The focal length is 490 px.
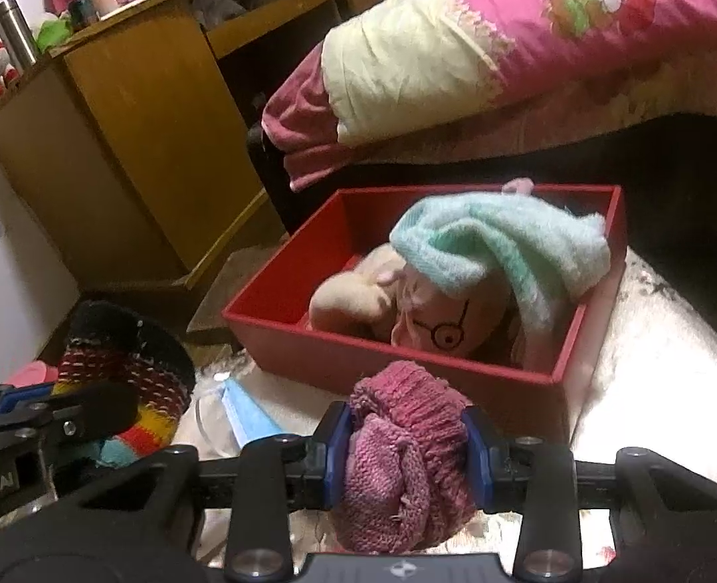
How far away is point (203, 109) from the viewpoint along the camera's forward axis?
3.067 ft

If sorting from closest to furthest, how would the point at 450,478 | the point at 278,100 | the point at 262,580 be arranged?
the point at 262,580
the point at 450,478
the point at 278,100

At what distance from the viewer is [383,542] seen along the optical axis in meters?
0.11

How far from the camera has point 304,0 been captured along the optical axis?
1191 mm

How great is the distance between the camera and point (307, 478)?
9.3 centimetres

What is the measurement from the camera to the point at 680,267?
501mm

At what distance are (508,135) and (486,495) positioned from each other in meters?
0.43

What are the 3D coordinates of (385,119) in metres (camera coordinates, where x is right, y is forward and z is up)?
(0.025, 0.475, 0.171)

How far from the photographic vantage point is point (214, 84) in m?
0.96

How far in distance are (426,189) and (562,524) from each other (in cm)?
39.3

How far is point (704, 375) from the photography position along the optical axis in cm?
26.0

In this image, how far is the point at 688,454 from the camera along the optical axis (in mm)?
229

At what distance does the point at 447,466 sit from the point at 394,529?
20 millimetres

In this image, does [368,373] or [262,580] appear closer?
[262,580]

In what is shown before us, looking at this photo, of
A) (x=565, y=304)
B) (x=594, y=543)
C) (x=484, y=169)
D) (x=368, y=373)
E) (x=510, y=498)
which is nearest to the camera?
(x=510, y=498)

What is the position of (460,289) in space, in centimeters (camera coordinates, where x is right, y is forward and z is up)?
(5.7, 27.5, 0.1)

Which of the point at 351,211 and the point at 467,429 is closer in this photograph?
the point at 467,429

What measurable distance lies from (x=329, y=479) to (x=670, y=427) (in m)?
0.25

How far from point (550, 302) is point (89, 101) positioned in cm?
78.7

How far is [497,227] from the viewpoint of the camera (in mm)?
268

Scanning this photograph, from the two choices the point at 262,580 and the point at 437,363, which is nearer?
the point at 262,580

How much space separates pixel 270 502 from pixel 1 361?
1206 mm

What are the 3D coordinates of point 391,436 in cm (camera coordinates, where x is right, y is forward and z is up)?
(0.8, 11.8, -3.5)
